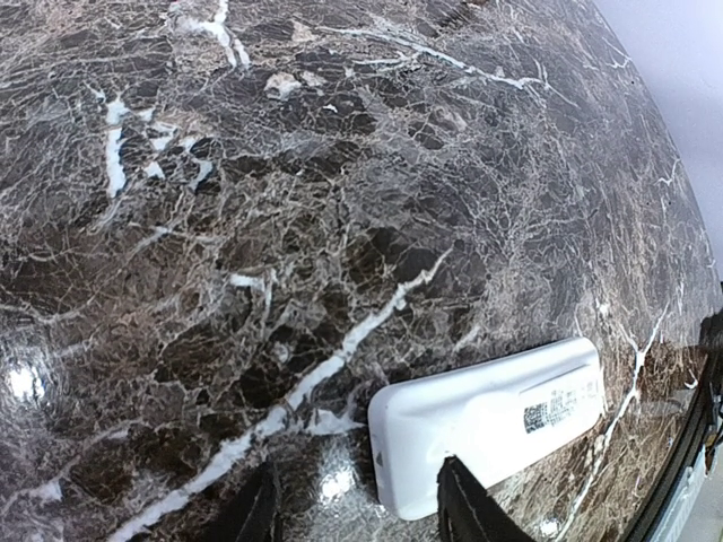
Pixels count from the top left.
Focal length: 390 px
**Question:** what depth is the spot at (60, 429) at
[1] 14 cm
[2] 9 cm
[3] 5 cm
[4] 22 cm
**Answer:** [2] 9 cm

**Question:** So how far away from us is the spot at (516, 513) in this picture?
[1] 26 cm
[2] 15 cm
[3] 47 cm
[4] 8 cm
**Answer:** [2] 15 cm

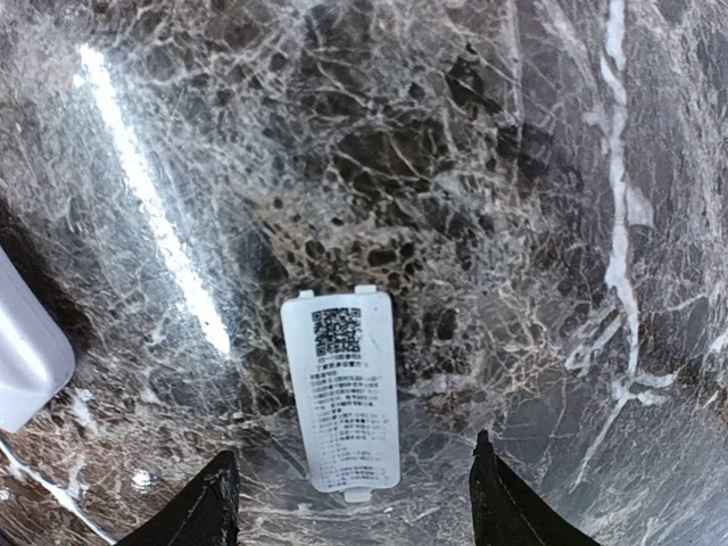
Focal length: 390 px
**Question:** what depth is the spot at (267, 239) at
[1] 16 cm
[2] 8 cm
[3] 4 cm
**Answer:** [2] 8 cm

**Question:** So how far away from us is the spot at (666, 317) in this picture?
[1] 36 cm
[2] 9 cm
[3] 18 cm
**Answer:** [2] 9 cm

